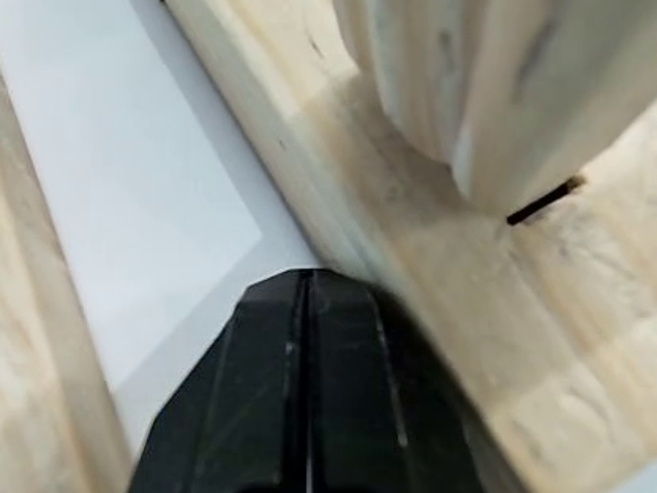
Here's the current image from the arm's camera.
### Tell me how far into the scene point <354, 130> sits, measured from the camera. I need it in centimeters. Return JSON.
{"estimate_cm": 8.0}

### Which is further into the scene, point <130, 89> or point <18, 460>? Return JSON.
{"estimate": "point <130, 89>"}

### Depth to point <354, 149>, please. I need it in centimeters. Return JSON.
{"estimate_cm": 7.9}

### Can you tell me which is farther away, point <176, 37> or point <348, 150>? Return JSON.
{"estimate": "point <176, 37>"}

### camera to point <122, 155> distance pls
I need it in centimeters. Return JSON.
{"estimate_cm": 12.3}

